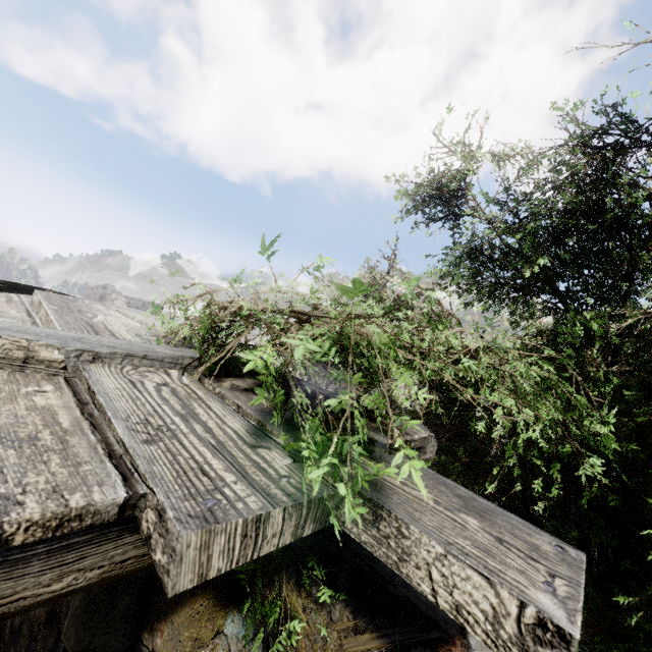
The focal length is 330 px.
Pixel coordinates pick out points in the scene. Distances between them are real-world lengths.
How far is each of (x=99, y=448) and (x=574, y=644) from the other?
130cm

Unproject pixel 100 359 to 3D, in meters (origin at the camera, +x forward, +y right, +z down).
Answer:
(1.66, -1.15, 0.17)

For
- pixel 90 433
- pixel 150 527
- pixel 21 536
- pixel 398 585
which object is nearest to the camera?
pixel 21 536

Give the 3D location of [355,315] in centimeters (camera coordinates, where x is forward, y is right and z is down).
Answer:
(163, 15, -5)

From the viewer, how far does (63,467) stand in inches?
34.3

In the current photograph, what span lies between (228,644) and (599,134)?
5.91 m

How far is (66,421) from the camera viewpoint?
1.13 m

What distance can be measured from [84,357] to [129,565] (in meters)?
1.08

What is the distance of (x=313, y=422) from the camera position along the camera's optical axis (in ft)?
3.64

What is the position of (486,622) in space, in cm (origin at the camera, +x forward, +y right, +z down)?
(81, 40, 74)

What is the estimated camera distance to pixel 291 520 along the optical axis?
3.18 ft

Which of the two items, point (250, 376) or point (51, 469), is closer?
point (51, 469)

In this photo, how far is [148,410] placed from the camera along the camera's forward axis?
4.23ft

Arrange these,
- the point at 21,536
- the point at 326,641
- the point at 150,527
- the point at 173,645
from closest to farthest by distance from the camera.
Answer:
the point at 21,536 → the point at 150,527 → the point at 326,641 → the point at 173,645

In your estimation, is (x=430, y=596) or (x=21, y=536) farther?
(x=430, y=596)

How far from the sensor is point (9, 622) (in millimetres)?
4129

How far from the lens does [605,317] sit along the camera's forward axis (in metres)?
4.15

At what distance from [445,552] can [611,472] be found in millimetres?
4546

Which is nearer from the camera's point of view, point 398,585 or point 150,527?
point 150,527

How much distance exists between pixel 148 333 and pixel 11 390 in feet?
5.86

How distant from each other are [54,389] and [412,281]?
156cm

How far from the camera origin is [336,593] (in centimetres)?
159

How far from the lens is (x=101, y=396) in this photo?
4.20 feet
